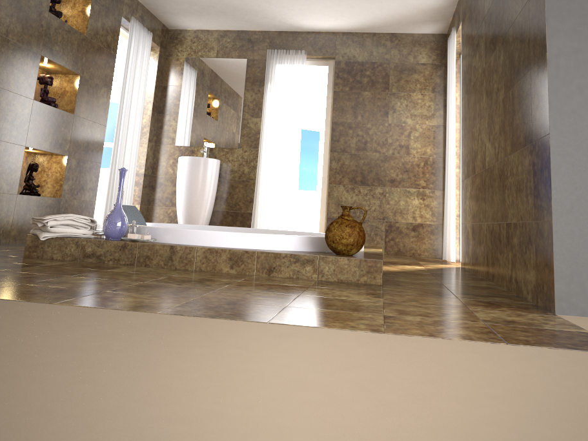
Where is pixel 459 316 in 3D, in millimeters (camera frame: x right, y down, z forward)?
(580, 328, 2061)

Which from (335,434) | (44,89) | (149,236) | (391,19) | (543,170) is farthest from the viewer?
(391,19)

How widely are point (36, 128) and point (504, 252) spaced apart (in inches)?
136

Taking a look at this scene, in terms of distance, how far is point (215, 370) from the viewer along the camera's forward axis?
118 cm

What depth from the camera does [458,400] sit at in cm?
108

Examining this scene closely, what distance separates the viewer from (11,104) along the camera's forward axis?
3.98m

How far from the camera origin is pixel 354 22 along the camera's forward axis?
5910 millimetres

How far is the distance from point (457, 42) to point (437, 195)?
165 cm

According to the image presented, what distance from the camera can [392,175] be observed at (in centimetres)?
615

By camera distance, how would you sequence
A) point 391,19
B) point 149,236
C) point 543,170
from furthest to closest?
point 391,19, point 149,236, point 543,170

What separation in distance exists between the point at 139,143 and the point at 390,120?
9.10ft

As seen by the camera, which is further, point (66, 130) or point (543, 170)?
point (66, 130)

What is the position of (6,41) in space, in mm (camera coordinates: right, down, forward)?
(-2029, -1248, 3809)

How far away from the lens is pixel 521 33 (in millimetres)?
2696

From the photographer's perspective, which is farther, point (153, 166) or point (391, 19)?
point (153, 166)

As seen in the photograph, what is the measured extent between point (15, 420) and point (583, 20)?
95.4 inches

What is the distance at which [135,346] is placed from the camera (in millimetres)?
1337

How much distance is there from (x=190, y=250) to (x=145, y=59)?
354 centimetres

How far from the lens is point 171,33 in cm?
656

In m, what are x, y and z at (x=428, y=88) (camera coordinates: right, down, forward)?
(1.52, -1.46, 6.09)

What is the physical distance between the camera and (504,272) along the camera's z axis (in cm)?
319

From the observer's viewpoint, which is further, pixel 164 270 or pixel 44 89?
pixel 44 89

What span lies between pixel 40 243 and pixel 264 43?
13.0 feet
